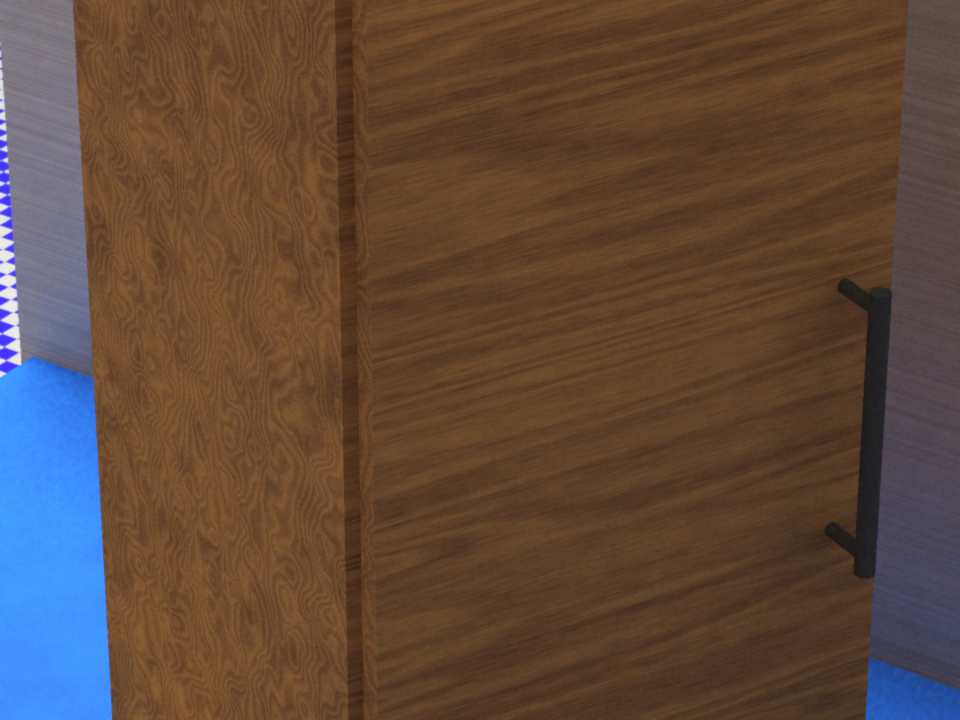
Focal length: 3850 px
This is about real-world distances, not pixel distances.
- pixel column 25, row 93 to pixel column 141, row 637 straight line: 0.58 m
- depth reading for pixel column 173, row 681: 2.05 m
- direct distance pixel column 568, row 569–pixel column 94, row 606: 0.57 m
